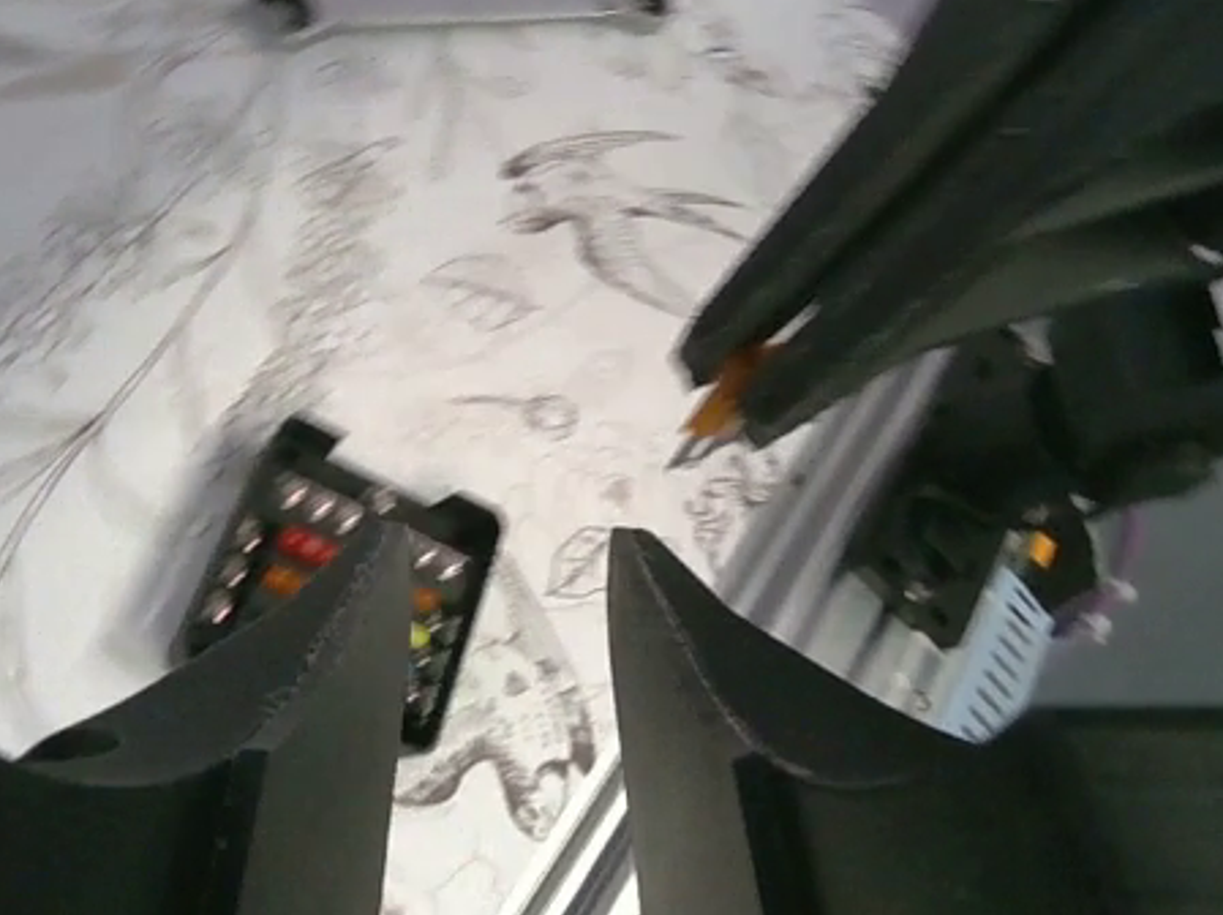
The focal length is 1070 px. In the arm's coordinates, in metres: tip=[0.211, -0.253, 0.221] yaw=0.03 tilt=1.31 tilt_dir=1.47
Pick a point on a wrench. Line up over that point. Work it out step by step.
Wrench: pixel (295, 12)
Where the gripper would land: (184, 724)
Error right in the image: about 0.011 m
Error up in the image: about 0.289 m
Image right, in the arm's axes = (cos(yaw), sin(yaw)) = (cos(0.03), sin(0.03)) = (1.000, 0.030)
Image up, in the arm's axes = (-sin(yaw), cos(yaw)) = (-0.030, 1.000)
Move = error right * image right + error up * image up = 0.011 * (1.000, 0.030) + 0.289 * (-0.030, 1.000) = (0.002, 0.289) m
Target = tip + move = (0.211, -0.253) + (0.002, 0.289) = (0.213, 0.036) m
Distance to move = sqrt(0.002^2 + 0.289^2) = 0.289 m
Lined up before moving (within 0.02 m)? 0.289 >= 0.02, so no
